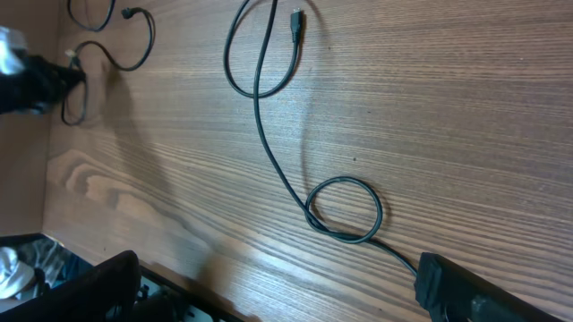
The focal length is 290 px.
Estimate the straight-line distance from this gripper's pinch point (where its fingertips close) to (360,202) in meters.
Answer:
0.257

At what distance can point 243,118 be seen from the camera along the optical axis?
1.389ft

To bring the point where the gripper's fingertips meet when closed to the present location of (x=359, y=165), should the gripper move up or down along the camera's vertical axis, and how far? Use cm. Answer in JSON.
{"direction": "up", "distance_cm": 2.9}

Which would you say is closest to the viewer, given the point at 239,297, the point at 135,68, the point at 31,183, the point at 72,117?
the point at 239,297

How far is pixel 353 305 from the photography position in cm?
33.8

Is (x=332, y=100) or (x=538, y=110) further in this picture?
(x=332, y=100)

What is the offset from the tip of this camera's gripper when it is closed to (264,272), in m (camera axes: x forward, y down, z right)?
(0.307, 0.120, -0.026)

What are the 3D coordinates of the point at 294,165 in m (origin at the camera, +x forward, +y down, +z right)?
(0.380, 0.006, 0.014)

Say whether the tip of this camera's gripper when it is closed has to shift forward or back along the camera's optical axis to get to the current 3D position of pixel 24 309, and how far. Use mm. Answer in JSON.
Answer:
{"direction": "back", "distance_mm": 37}

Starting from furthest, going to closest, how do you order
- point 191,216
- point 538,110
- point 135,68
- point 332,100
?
point 135,68
point 191,216
point 332,100
point 538,110

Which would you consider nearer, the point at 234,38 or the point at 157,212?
the point at 234,38

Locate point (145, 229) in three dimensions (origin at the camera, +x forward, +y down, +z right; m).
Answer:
(0.535, 0.128, -0.256)

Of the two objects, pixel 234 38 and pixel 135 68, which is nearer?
pixel 234 38

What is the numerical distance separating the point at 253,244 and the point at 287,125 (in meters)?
0.174

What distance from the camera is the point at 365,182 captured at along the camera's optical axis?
0.332 meters

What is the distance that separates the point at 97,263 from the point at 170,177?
30.6 cm

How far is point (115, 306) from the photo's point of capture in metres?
0.081

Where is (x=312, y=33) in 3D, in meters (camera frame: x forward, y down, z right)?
(0.370, -0.162, 0.036)

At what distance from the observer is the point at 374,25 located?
1.082 ft

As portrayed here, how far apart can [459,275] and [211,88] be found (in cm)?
43.7

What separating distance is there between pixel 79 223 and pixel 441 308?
0.777m

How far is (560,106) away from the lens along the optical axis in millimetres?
249

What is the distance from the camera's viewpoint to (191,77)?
18.90 inches

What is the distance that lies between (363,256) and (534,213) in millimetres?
165

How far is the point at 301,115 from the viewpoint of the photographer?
14.78 inches

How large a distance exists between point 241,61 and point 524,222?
384 mm

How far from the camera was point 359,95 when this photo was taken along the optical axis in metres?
0.338
